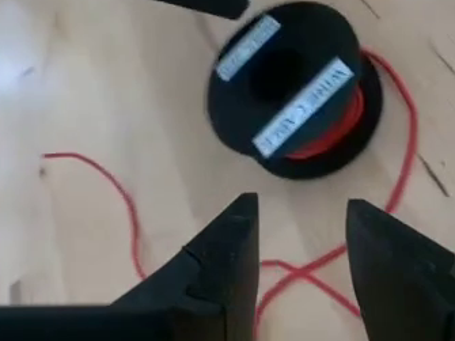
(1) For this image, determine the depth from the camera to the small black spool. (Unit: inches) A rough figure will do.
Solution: 7 inches, roughly.
